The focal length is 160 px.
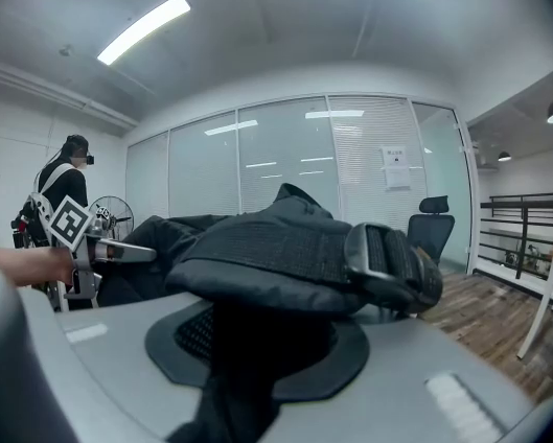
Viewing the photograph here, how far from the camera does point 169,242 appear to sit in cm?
25.7

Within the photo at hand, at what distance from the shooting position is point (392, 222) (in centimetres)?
154.7

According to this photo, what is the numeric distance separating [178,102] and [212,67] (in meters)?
0.760

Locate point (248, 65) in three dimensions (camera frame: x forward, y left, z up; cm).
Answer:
(153.5, 32.9, 211.4)

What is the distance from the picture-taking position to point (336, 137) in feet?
5.066

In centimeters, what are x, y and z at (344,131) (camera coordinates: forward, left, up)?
(152.4, -76.8, 97.3)

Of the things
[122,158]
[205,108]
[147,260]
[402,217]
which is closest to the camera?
[147,260]

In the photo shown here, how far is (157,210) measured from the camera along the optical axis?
1.931 m

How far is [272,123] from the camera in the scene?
1619 millimetres

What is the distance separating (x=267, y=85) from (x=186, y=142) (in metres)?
1.313

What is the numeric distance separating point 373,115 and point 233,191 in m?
1.869

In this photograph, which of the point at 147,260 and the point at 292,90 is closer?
the point at 147,260

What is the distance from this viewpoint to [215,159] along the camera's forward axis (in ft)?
5.718

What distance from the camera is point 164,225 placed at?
0.259 m

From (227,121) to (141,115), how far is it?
1.890 meters

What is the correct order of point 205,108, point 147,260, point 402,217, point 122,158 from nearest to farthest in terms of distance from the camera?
point 147,260 → point 402,217 → point 205,108 → point 122,158

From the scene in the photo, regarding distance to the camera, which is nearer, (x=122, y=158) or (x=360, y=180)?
(x=360, y=180)

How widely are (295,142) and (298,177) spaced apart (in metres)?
0.392

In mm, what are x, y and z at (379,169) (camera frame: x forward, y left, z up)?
(1516, -1129, 534)

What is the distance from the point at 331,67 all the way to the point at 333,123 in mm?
849

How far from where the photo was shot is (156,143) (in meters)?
1.855

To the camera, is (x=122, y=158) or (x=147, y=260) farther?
(x=122, y=158)

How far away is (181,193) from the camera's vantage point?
1.849 m
